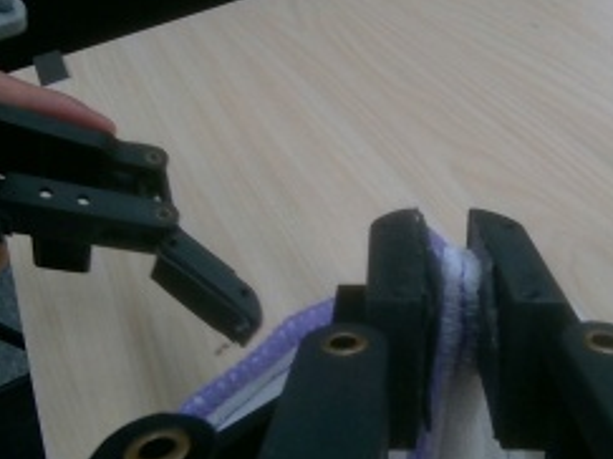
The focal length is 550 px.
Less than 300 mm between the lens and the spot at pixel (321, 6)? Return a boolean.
False

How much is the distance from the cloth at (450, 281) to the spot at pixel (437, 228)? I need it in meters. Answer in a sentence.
Measured in 3D, the distance from the cloth at (450, 281) to the spot at pixel (437, 228) is 0.212 m.

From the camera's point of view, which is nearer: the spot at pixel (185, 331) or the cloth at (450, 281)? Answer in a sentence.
When the spot at pixel (185, 331) and the cloth at (450, 281) are compared by distance to the camera, the closer is the cloth at (450, 281).

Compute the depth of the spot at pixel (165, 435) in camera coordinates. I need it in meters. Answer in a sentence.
Along the camera's viewing axis, the spot at pixel (165, 435) is 0.060 m out.

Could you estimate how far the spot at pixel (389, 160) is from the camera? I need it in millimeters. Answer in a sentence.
The spot at pixel (389, 160) is at a depth of 332 mm.

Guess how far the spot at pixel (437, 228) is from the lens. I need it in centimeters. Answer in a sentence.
Along the camera's viewing axis, the spot at pixel (437, 228) is 29.2 cm out.

